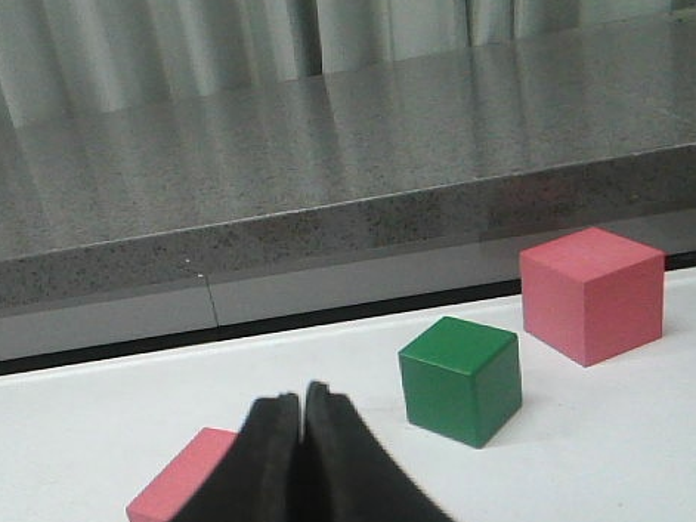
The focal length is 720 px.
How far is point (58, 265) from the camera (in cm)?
54.5
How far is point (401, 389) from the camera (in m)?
0.467
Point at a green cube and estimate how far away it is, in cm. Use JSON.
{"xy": [461, 374], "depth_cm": 38.6}
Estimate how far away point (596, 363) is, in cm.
45.3
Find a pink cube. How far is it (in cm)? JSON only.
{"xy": [591, 281], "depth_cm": 43.1}
